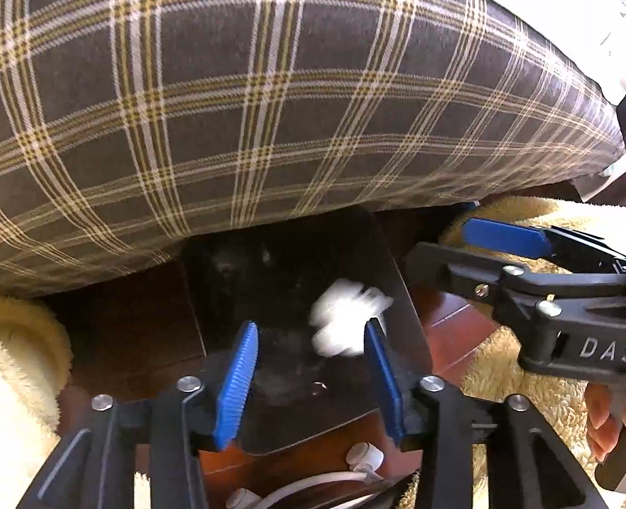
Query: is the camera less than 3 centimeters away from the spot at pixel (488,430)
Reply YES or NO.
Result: NO
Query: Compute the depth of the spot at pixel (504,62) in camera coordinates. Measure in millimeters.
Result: I'd say 99 millimeters.
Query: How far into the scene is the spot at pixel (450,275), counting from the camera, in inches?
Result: That's 4.2 inches.
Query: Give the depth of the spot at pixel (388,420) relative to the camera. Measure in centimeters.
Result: Maybe 7.4 centimeters.
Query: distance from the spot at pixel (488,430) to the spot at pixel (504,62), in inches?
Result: About 5.9 inches apart.
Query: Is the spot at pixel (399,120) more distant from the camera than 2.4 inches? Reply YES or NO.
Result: YES
